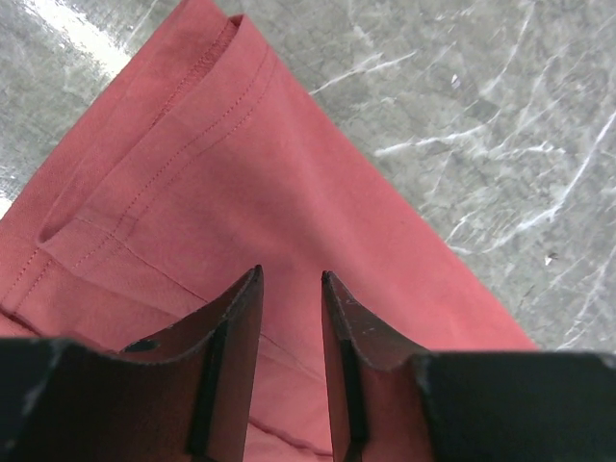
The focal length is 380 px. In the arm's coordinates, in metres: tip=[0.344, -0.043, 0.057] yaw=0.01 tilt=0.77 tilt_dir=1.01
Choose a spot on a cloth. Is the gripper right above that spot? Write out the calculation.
Cloth: pixel (204, 170)
Spot straight below the gripper: (261, 255)
Offset right in the picture ≈ -0.026 m
Offset up in the picture ≈ 0.041 m
Picture right, in the arm's axes = (cos(yaw), sin(yaw)) = (cos(0.01), sin(0.01)) = (1.000, 0.010)
Picture up, in the arm's axes = (-sin(yaw), cos(yaw)) = (-0.010, 1.000)
Move = offset right × picture right + offset up × picture up = -0.026 × (1.000, 0.010) + 0.041 × (-0.010, 1.000) = (-0.026, 0.041) m
Target = tip + move = (0.344, -0.043) + (-0.026, 0.041) = (0.318, -0.002) m
Distance to move = √((-0.026)² + 0.041²) = 0.049 m
Lined up (within 0.02 m)? 0.049 ≥ 0.02, so no
